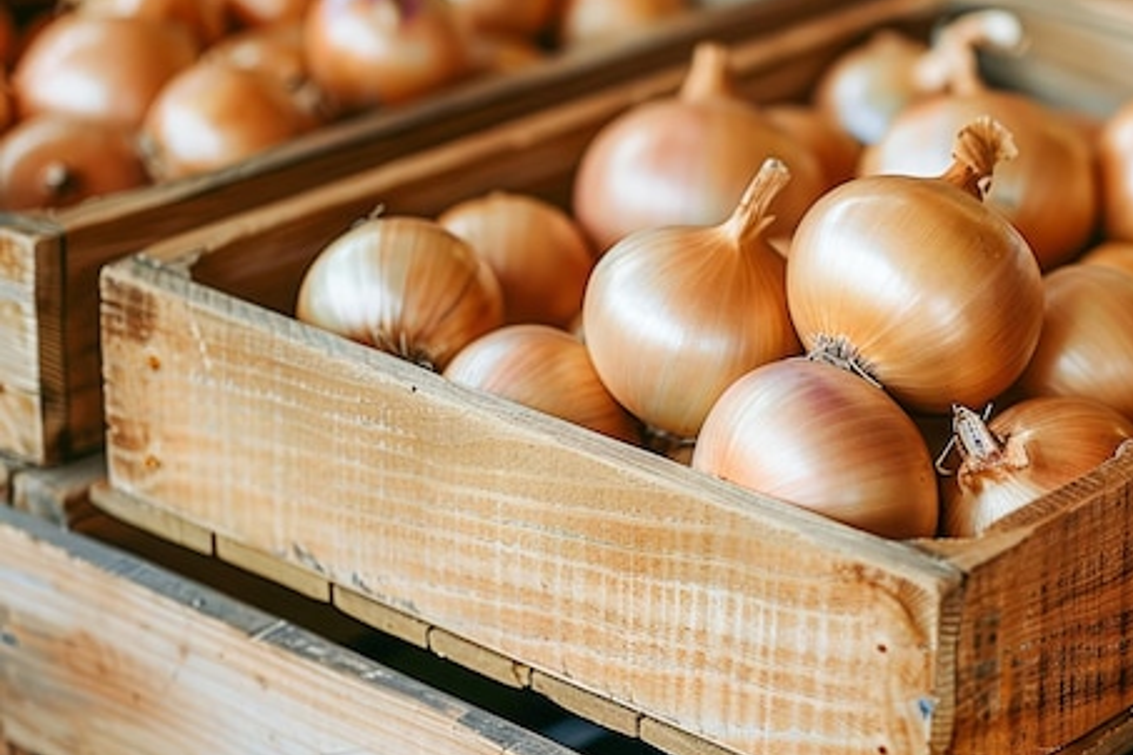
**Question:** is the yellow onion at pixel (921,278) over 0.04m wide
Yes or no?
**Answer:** Yes

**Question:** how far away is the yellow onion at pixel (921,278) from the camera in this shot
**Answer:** About 42.5in

